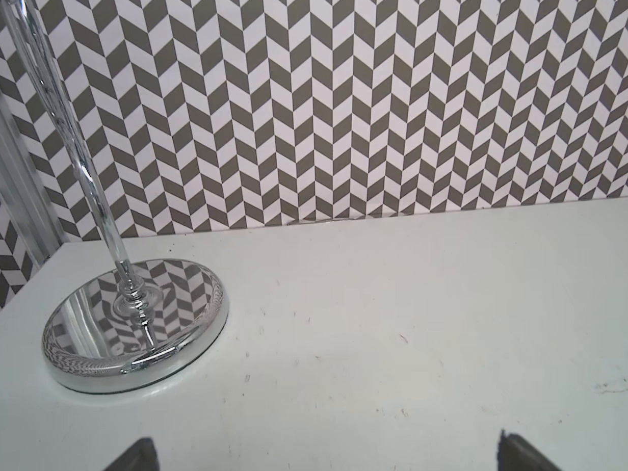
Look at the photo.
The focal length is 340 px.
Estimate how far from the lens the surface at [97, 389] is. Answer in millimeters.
It's roughly 251 mm from the lens.
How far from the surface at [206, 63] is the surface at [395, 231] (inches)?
The distance is about 11.4 in.
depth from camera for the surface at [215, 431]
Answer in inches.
I'd estimate 8.8 in.
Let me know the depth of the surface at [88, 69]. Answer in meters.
Its depth is about 0.375 m.
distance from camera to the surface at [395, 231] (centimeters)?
The camera is 42.3 cm from the surface at [395, 231].
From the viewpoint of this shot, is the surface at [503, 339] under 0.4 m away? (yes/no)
Yes.
